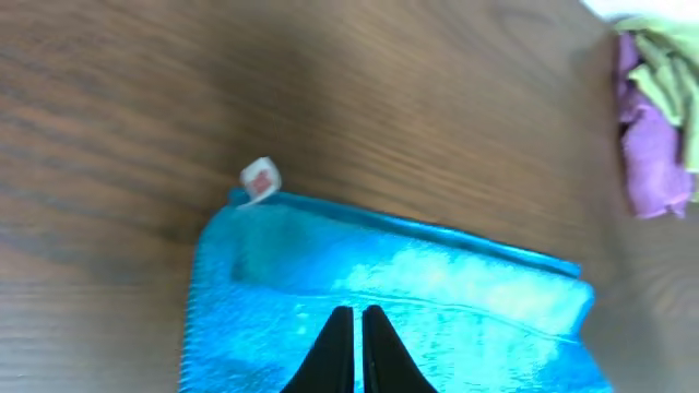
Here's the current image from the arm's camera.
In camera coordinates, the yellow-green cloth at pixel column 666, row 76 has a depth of 15.8 in.
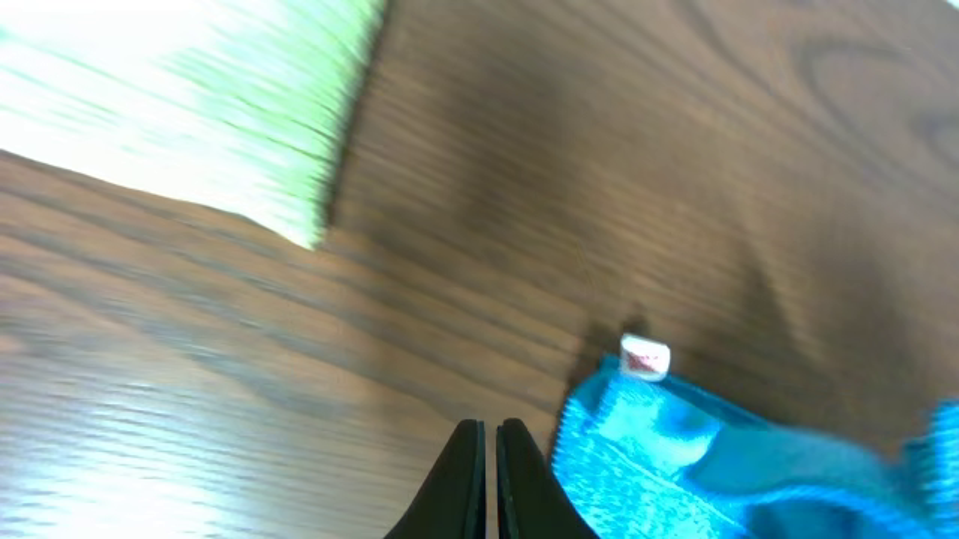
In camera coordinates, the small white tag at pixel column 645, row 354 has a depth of 8.1 in.
